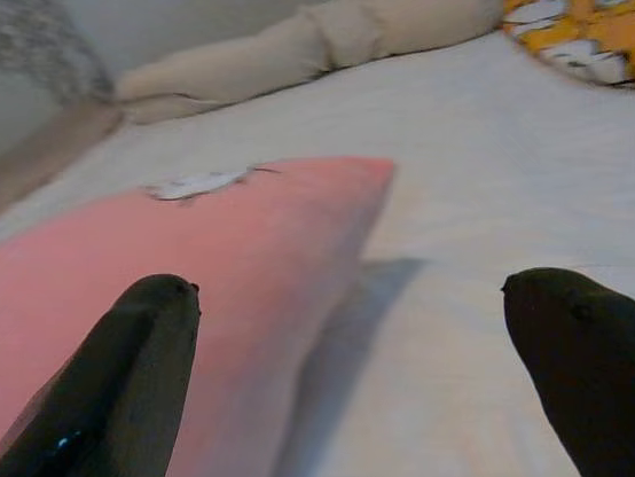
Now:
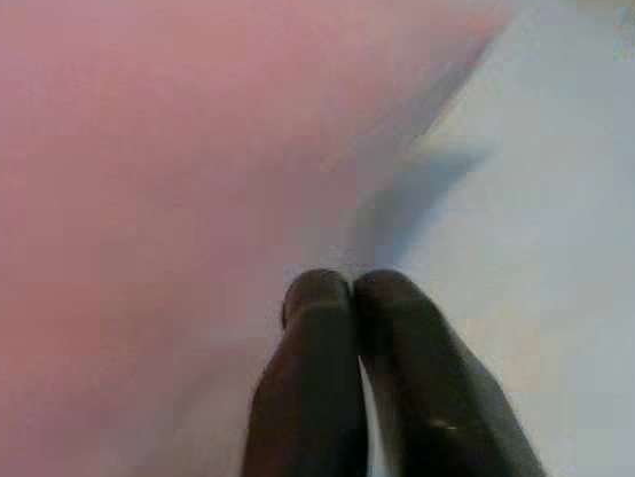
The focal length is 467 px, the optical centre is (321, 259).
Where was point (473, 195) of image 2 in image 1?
[408, 316]
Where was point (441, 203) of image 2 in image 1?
[379, 331]
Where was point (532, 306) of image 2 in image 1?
[454, 432]
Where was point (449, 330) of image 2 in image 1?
on the gripper
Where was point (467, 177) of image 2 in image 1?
[402, 297]
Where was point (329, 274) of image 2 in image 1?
on the gripper
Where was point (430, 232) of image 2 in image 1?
[367, 366]
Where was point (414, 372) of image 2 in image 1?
on the gripper
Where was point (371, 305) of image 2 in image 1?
on the gripper
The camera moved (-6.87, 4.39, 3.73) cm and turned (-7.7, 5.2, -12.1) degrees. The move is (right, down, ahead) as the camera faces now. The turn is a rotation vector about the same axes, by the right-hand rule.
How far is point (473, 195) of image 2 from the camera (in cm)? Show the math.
Match in image 1: (408, 316)
Lens distortion: small
Corrected for the turn = (408, 316) rotated by (7.7, -5.2, 12.1) degrees = (357, 265)
Parallax in x = 357 - 473 = -116 px
Pixels from centre = 357 - 321 = 36 px
Depth = (focal length · move right - pixels from centre · move ahead) / parallax = (467 · (-6.87) - 36 · 3.73) / (-116) = (-3208.29 - 134.28) / (-116) = -3342.57 / (-116) = 28.8 cm
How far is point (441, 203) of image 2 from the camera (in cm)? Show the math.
Match in image 1: (379, 331)
Lens distortion: small
Corrected for the turn = (379, 331) rotated by (7.7, -5.2, 12.1) degrees = (327, 274)
Parallax in x = 327 - 441 = -114 px
Pixels from centre = 327 - 321 = 6 px
Depth = (focal length · move right - pixels from centre · move ahead) / parallax = (467 · (-6.87) - 6 · 3.73) / (-114) = (-3208.29 - 22.38) / (-114) = -3230.67 / (-114) = 28.3 cm
